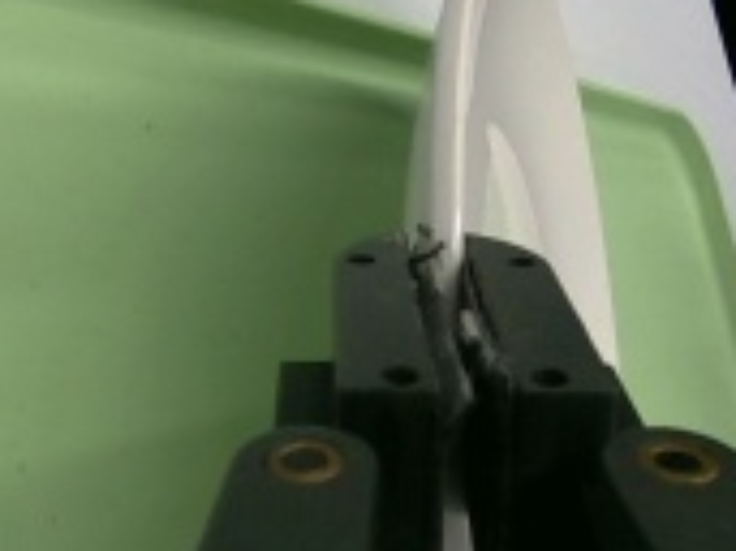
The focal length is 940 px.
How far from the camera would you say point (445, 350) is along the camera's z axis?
0.100 metres

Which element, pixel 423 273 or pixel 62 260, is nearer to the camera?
pixel 423 273

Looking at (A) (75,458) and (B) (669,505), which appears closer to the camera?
(B) (669,505)

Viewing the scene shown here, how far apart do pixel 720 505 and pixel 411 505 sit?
2.7 centimetres

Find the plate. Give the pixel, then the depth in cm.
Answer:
[510, 75], 22.4 cm

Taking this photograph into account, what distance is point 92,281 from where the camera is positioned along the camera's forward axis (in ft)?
0.507

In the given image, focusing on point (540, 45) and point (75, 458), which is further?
point (540, 45)

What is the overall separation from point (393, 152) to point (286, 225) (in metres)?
0.052

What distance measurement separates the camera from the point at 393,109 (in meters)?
0.246

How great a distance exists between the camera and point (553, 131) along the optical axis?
24.0 cm

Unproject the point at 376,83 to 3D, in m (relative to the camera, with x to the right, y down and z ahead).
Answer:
(0.002, -0.050, 0.241)

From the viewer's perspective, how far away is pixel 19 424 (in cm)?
13.8

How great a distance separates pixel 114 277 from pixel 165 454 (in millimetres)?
31

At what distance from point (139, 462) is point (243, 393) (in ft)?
0.092

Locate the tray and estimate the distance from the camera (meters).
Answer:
[92, 230], 0.157 meters

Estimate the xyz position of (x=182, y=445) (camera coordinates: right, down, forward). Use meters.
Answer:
(-0.032, 0.030, 0.163)

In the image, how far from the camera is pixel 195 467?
16.4 centimetres

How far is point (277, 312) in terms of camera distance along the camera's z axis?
19.1 cm

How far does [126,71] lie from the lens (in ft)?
0.562
